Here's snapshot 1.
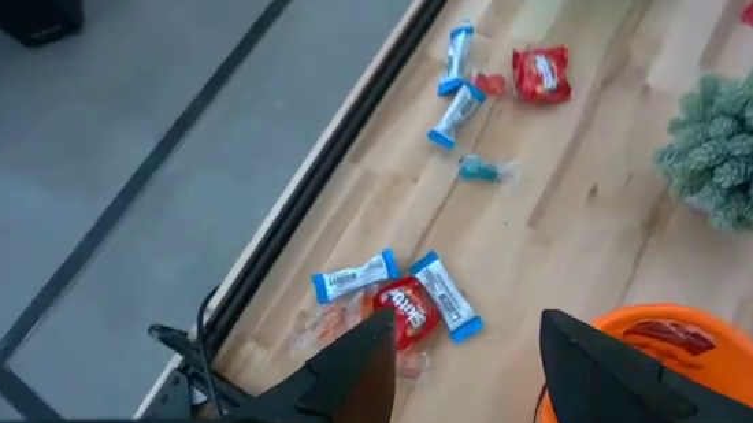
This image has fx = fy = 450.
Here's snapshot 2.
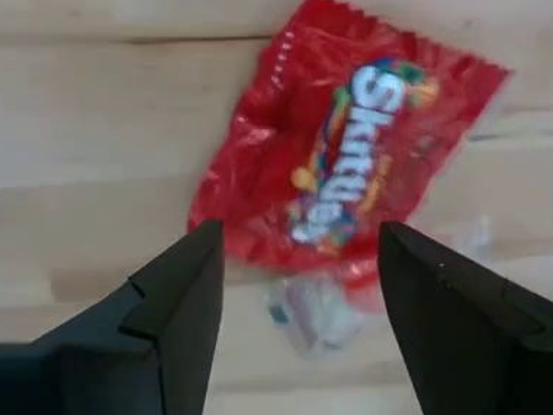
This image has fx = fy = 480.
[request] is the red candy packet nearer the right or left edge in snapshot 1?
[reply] right
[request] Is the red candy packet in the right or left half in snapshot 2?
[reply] right
